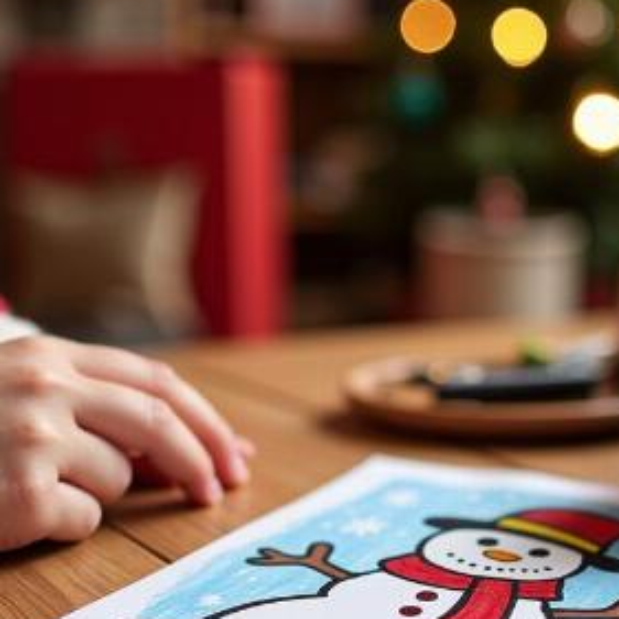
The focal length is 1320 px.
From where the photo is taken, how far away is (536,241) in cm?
297

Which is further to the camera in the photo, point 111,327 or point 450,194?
point 450,194

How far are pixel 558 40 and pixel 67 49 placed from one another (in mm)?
1265

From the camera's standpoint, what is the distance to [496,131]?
3108 mm

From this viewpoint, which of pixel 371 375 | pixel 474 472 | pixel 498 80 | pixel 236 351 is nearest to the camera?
pixel 474 472

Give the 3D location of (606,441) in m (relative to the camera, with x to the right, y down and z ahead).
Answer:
(0.15, 0.07, 0.68)

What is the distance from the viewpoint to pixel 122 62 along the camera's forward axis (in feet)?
10.9

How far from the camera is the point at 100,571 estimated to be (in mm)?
478

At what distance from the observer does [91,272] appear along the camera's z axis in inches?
110

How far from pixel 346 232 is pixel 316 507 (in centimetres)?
355

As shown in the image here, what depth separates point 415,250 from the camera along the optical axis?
147 inches

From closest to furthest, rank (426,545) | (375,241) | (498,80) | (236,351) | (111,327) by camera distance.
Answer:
(426,545) → (236,351) → (111,327) → (498,80) → (375,241)

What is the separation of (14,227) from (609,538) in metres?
2.61

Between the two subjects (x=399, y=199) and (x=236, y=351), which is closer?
(x=236, y=351)

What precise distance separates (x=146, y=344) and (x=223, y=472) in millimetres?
2024

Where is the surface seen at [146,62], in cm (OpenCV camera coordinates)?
(-39, -59, 325)

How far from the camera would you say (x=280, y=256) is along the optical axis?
11.3 feet

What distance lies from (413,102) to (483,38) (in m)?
0.23

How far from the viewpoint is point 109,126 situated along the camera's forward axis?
3.02 m

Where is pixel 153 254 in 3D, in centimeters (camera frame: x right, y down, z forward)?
(-33, -11, 281)

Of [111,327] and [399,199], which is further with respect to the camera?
[399,199]

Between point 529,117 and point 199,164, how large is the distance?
2.79ft

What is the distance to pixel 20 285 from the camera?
9.74ft
